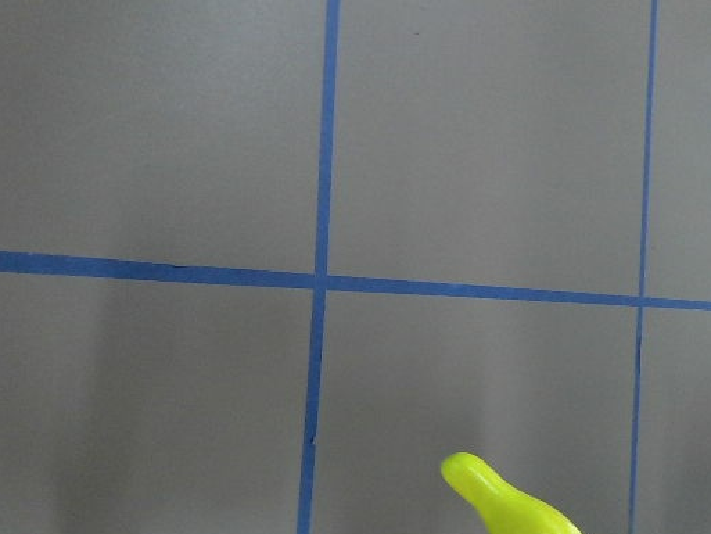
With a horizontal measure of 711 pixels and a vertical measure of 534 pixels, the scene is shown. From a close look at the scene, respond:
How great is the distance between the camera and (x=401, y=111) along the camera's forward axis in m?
0.46

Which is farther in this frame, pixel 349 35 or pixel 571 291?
pixel 571 291

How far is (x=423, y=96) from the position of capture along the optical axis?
0.47 m

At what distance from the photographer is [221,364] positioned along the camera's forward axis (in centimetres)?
38.1

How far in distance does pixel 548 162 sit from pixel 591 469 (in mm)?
291

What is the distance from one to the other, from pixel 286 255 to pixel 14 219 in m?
0.15

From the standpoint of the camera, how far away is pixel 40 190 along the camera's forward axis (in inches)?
12.76

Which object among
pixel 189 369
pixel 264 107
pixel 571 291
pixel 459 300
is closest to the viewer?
pixel 189 369

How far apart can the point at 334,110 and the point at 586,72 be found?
293 millimetres

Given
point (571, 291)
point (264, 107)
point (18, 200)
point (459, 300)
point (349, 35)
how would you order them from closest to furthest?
point (18, 200), point (264, 107), point (349, 35), point (459, 300), point (571, 291)

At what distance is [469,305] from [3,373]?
1.055ft

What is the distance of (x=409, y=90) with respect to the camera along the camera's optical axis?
46.7 centimetres

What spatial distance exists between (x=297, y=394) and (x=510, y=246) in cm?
22.8

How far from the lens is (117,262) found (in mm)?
346

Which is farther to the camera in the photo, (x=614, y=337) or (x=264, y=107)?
(x=614, y=337)

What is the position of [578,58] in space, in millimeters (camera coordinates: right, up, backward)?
(205, 191, -586)

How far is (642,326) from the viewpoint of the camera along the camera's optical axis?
65.4cm

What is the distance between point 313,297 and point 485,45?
25.6 cm

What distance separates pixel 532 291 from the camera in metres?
0.55

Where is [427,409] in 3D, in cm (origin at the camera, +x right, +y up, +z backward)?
(5.4, -10.7, -47.8)

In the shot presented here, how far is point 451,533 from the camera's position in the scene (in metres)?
0.49

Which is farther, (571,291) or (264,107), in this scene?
(571,291)

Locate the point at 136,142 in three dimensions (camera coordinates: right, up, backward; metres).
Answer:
(-0.118, 0.067, -0.352)
